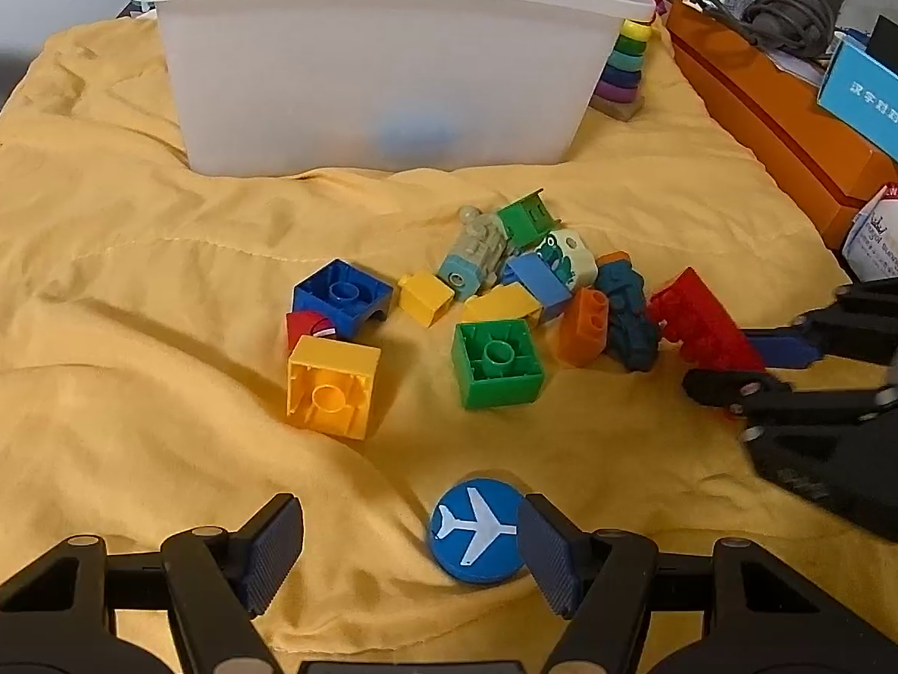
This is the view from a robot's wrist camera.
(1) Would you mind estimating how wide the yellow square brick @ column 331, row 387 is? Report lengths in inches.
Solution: 1.2 inches
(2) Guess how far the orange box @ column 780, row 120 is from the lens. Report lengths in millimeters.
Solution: 365 millimeters
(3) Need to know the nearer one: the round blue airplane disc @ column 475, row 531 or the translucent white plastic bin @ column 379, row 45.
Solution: the round blue airplane disc
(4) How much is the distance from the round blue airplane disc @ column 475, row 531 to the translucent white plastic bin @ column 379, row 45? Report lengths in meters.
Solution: 0.225 meters
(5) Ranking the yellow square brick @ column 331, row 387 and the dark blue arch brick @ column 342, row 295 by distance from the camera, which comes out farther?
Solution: the dark blue arch brick
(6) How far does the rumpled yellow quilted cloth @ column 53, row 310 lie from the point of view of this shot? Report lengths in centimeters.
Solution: 22.5 centimeters
